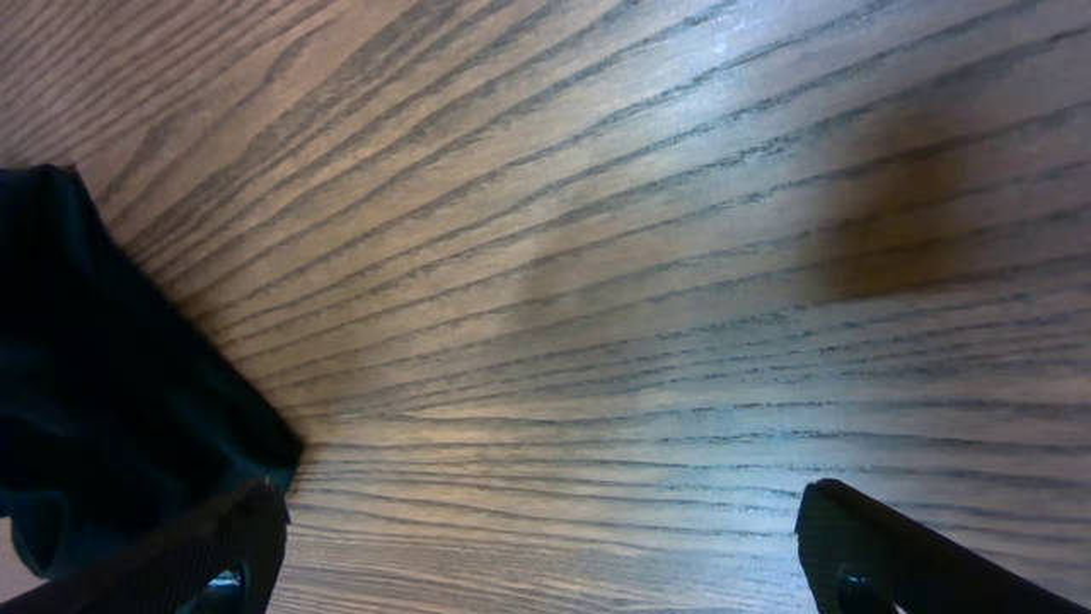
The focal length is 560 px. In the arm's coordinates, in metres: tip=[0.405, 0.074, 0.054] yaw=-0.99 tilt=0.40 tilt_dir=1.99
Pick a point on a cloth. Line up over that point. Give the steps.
Cloth: at (138, 427)
Where the gripper would land: (631, 359)
Gap right in the image ≈ -0.182 m
Gap up in the image ≈ -0.054 m
Image right, in the arm's axes = (cos(yaw), sin(yaw)) = (cos(-0.99), sin(-0.99)) = (0.549, -0.836)
Image up, in the arm's axes = (-sin(yaw), cos(yaw)) = (0.836, 0.549)
Move = gap right × image right + gap up × image up = -0.182 × (0.549, -0.836) + (-0.054) × (0.836, 0.549) = (-0.145, 0.123) m
Target = tip + move = (0.405, 0.074) + (-0.145, 0.123) = (0.260, 0.197) m
Length of the move = √((-0.145)² + 0.123²) = 0.190 m
Lined up to begin with (within 0.02 m)? 0.190 ≥ 0.02, so no
